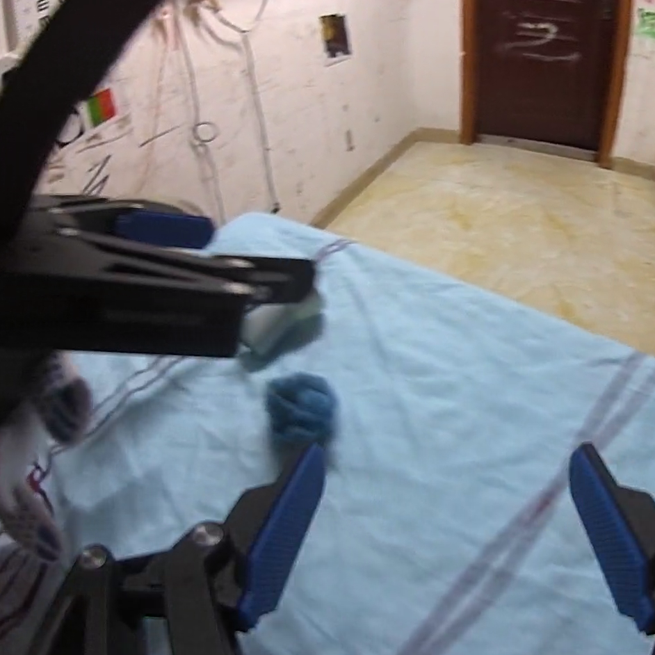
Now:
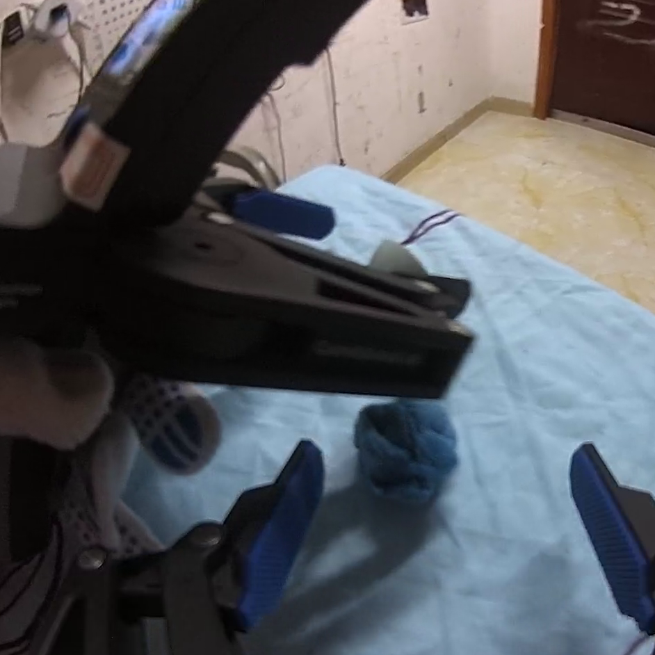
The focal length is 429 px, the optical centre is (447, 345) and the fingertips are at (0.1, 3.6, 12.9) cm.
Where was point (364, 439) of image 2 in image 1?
[270, 403]
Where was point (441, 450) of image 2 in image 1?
[318, 403]
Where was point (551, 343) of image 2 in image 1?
[415, 329]
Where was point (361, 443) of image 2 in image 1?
[269, 407]
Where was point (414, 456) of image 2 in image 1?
[298, 406]
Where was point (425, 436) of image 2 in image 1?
[308, 394]
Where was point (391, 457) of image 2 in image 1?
[283, 408]
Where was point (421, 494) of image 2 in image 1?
[305, 435]
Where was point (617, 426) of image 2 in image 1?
[470, 385]
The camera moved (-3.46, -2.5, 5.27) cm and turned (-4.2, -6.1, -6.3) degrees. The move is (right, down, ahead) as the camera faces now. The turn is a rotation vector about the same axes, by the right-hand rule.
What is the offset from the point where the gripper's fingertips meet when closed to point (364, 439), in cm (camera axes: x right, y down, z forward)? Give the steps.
In image 1: (270, 403)
Lens distortion: small
With the camera's turn undone = (270, 403) rotated by (4.2, 6.1, 6.3) degrees = (319, 353)
Disparity in y = 353 - 439 = -86 px
Pixels from centre = 353 - 345 = 8 px
Depth = (focal length * move down - pixels from centre * move ahead) / disparity = (429 * (-2.5) - 8 * 5.27) / (-86) = (-1072.5 - 42.16) / (-86) = -1114.66 / (-86) = 13.0 cm
Right of the camera = (x - centre x) * depth / focal length = (364 - 447) * 13.0 / 429 = -2.5 cm
Down from the camera = (y - centre y) * depth / focal length = (439 - 345) * 13.0 / 429 = 2.8 cm
From the fingertips = (right, down, depth) - fingertips = (-2.5, 2.8, 13.0) - (0.1, 3.6, 12.9) = (-2.6, -0.8, 0.1) cm
If I closed now, would that point be between the fingertips? maybe
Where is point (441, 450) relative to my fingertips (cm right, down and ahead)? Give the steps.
In image 1: (318, 403)
Lens distortion: small
With the camera's turn undone = (318, 403) rotated by (4.2, 6.1, 6.3) degrees = (363, 359)
Disparity in y = 359 - 450 = -91 px
Pixels from centre = 359 - 345 = 14 px
Depth = (focal length * move down - pixels from centre * move ahead) / disparity = (429 * (-2.5) - 14 * 5.27) / (-91) = (-1072.5 - 73.78) / (-91) = -1146.28 / (-91) = 12.6 cm
Right of the camera = (x - centre x) * depth / focal length = (441 - 447) * 12.6 / 429 = -0.2 cm
Down from the camera = (y - centre y) * depth / focal length = (450 - 345) * 12.6 / 429 = 3.1 cm
From the fingertips = (right, down, depth) - fingertips = (-0.2, 3.1, 12.6) - (0.1, 3.6, 12.9) = (-0.3, -0.5, -0.3) cm
If I closed now, would that point be between the fingertips? yes
